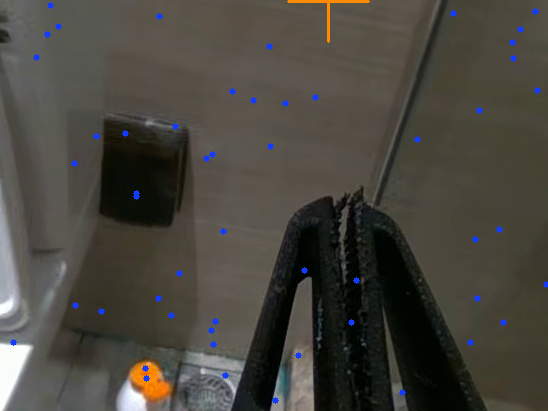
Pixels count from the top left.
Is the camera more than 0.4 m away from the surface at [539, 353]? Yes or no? yes
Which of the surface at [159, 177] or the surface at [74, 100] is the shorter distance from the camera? the surface at [74, 100]
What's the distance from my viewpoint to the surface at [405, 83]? approx. 0.705 m
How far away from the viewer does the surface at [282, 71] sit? approx. 0.719 m
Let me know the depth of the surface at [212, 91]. approx. 0.740 m
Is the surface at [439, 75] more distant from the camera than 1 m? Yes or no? no
